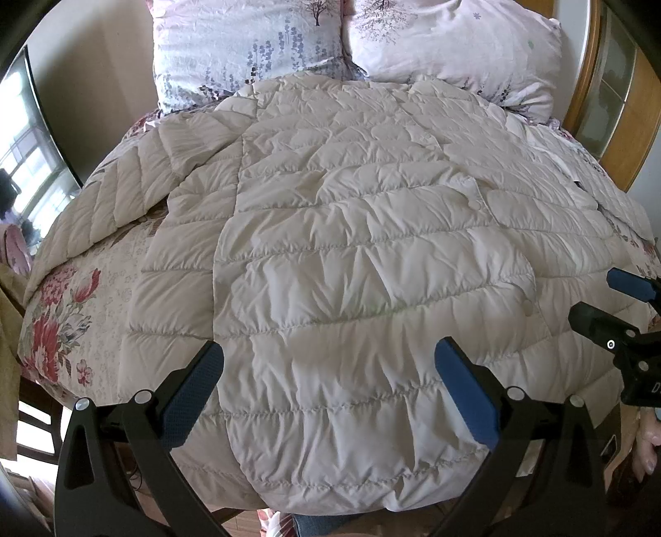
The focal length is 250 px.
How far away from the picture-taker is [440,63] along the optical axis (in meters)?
0.311

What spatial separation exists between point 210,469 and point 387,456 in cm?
9.5

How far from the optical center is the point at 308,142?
23.1 centimetres

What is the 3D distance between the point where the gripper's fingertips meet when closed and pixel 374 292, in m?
0.035

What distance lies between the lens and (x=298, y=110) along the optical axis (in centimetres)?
27.9

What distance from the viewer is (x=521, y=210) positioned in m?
0.172

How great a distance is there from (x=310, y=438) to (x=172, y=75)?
1.823 feet

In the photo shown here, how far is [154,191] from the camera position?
0.676 ft

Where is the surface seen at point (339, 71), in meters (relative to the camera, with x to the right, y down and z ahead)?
(0.021, -0.350, 0.357)

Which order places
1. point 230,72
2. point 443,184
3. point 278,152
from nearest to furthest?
point 443,184, point 278,152, point 230,72

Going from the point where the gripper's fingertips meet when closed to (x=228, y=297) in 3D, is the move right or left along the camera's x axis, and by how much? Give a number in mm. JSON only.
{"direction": "left", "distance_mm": 59}

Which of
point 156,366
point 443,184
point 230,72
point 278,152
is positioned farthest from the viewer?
point 230,72

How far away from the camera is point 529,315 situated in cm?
12.2

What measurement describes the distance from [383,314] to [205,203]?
165mm

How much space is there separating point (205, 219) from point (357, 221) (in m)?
0.117

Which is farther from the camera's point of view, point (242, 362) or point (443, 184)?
point (443, 184)

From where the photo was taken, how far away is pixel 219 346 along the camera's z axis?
10.3 centimetres

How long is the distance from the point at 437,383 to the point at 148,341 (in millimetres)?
169

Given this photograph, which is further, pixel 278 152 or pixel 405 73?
pixel 405 73

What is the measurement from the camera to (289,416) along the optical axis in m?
0.111

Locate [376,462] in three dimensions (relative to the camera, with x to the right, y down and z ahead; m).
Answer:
(0.024, 0.092, 0.096)

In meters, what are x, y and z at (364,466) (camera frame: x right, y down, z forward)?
(0.018, 0.095, 0.095)

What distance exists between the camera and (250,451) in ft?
0.335

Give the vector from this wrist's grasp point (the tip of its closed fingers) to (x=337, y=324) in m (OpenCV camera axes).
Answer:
(0.005, -0.006, 0.002)

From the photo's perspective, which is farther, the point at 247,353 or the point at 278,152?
the point at 278,152

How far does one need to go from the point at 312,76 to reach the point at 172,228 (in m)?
0.321

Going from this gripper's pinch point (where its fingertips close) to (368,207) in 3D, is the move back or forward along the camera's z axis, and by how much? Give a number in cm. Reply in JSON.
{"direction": "forward", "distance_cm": 4.1}
